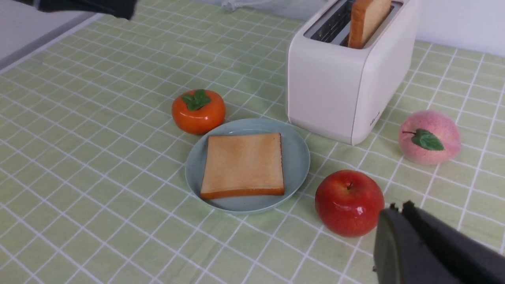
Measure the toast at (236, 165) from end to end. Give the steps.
Real size ≈ 11.5 cm
Opposite edges: (205, 168), (281, 163)
Size in pixels = √((281 − 205)² + (168 − 163)²) = 76 px
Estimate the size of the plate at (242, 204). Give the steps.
Real size ≈ 18.6 cm
Opposite edges: (186, 166), (309, 166)
Size in pixels = 309 − 186 = 123 px
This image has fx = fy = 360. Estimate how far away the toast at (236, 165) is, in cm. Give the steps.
Depth = focal length × real size / size in pixels = 360 × 11.5 / 76 = 54.5 cm
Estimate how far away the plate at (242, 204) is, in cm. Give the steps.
Depth = focal length × real size / size in pixels = 360 × 18.6 / 123 = 54.4 cm
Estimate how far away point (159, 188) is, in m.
0.545
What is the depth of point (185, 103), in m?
0.588
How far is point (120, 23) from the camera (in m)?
0.976
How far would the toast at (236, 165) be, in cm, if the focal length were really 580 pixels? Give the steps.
Depth = focal length × real size / size in pixels = 580 × 11.5 / 76 = 87.8 cm
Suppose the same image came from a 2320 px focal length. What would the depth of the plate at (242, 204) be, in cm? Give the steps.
Depth = focal length × real size / size in pixels = 2320 × 18.6 / 123 = 350.8 cm
